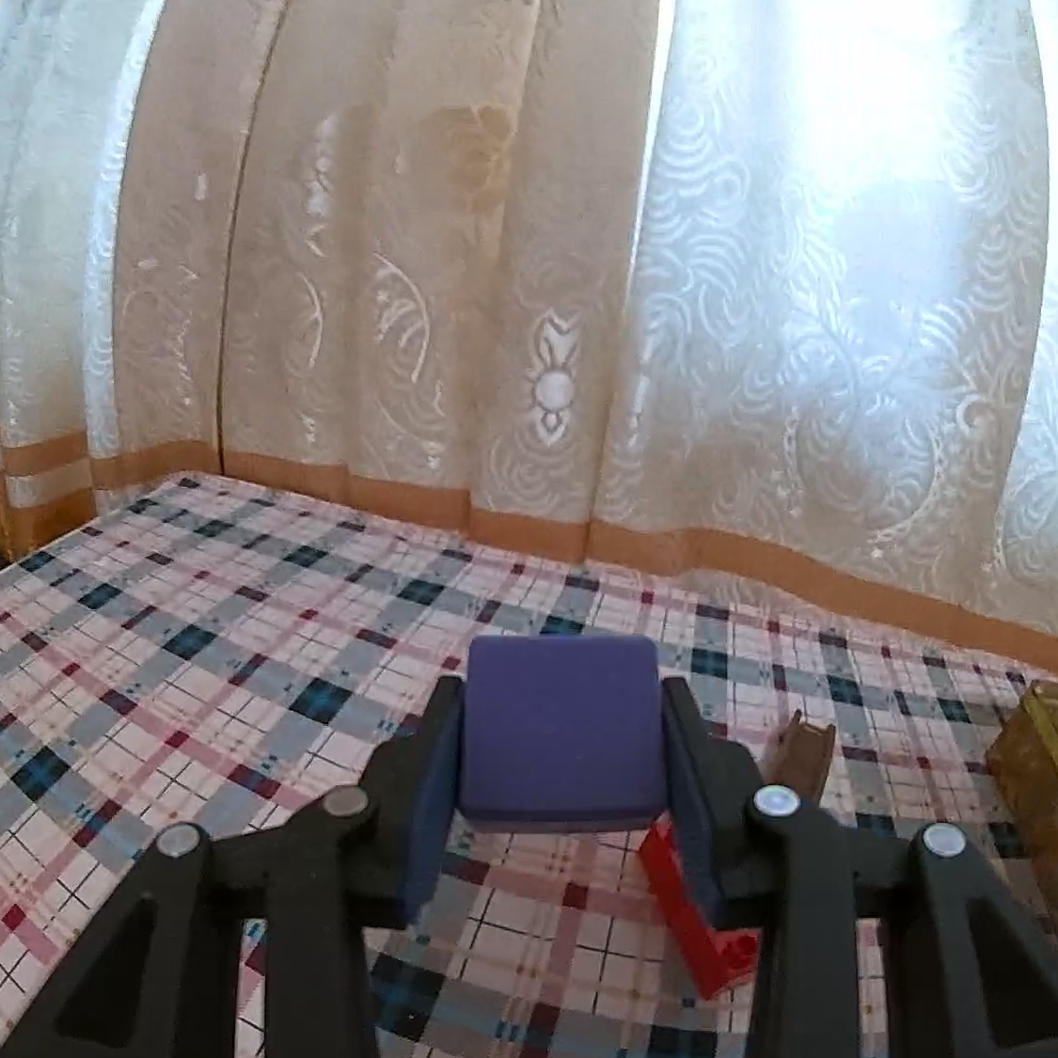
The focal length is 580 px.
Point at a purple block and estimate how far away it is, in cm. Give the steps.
Location: (563, 748)
Edges: (463, 733), (661, 733)
Size in the image = 661 − 463 = 198 px
Real size ≈ 3.7 cm
Depth = focal length × real size / size in the image = 580 × 3.7 / 198 = 10.8 cm
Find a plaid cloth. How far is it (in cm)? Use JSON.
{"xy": [213, 654], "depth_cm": 23.8}
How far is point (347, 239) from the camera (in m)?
0.33
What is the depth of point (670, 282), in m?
0.29
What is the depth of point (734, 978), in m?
0.13
